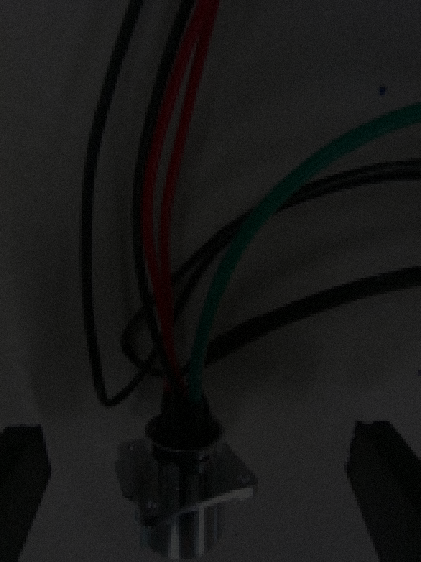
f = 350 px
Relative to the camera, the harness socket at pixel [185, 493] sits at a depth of 8.1 cm.
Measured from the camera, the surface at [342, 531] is 14.4 cm away.
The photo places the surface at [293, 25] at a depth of 6.5 cm.
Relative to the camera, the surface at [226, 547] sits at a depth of 14.3 cm.
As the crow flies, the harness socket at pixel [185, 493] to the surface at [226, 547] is 8.8 cm.
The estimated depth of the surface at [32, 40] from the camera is 6.3 cm.
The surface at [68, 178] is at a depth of 7.4 cm.
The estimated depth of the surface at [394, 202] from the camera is 8.2 cm.
